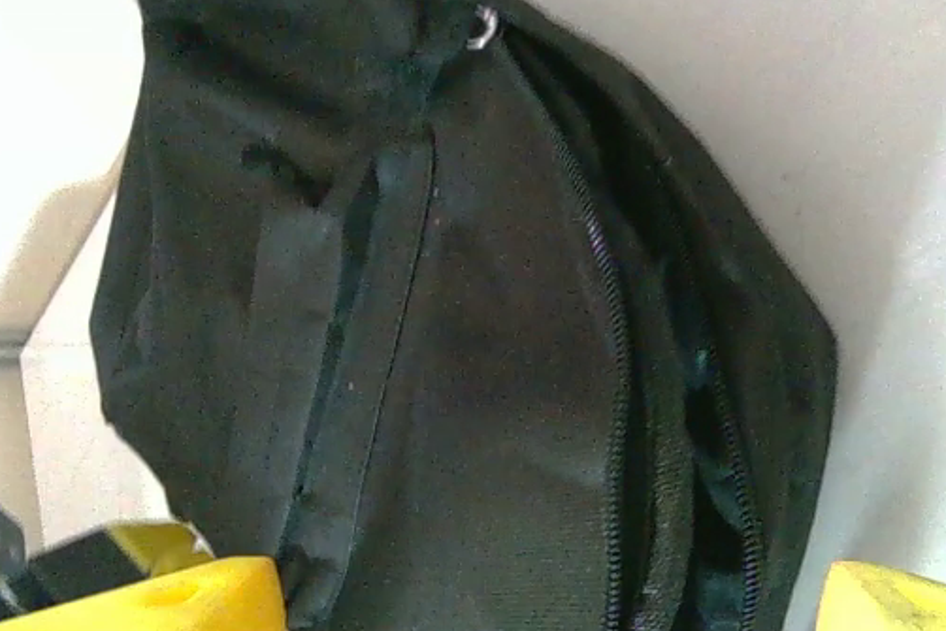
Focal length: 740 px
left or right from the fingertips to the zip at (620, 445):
right
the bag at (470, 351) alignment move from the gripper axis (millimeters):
23 to the left and 31 down
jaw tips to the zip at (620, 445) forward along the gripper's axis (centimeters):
5.7
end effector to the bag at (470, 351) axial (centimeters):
12.3
